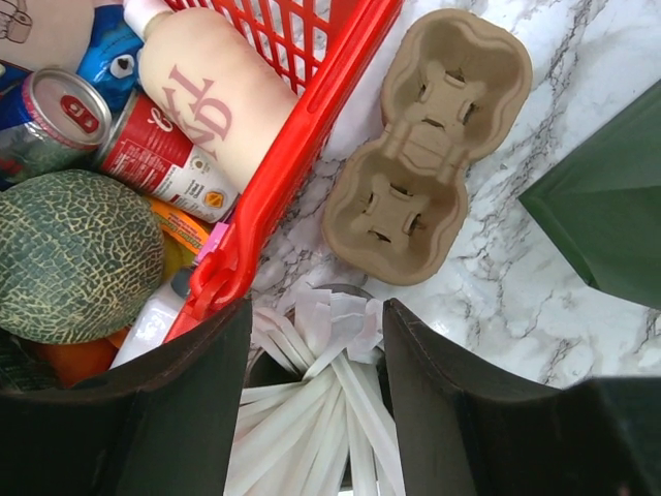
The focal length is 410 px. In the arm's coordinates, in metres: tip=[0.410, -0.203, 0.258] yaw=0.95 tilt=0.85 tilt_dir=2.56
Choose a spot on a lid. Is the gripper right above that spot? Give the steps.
Lid: at (138, 20)
Spot straight below the gripper: (338, 266)
Error right in the picture ≈ -0.132 m
Error up in the picture ≈ 0.175 m
Picture right, in the arm's axes = (cos(yaw), sin(yaw)) = (cos(0.95), sin(0.95)) = (0.582, 0.813)
Picture up, in the arm's axes = (-sin(yaw), cos(yaw)) = (-0.813, 0.582)
Move = error right * picture right + error up * picture up = -0.132 * (0.582, 0.813) + 0.175 * (-0.813, 0.582) = (-0.219, -0.005) m
New position = tip + move = (0.410, -0.203) + (-0.219, -0.005) = (0.191, -0.208) m
Length of the move = sqrt((-0.219)^2 + (-0.005)^2) = 0.219 m
Lined up (within 0.02 m)? 0.219 >= 0.02, so no
